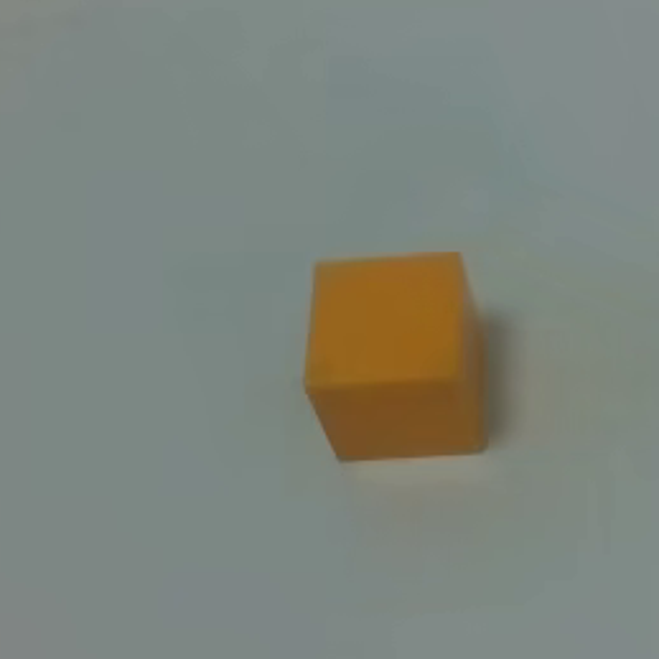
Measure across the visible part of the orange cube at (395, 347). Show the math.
Real size ≈ 5.4 cm
Edges: (390, 257), (401, 455)
Apparent size = √((401 - 390)² + (455 - 257)²) = 198 px
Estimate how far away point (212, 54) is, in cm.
53.1
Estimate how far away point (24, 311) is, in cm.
47.9
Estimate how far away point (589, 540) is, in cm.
38.4
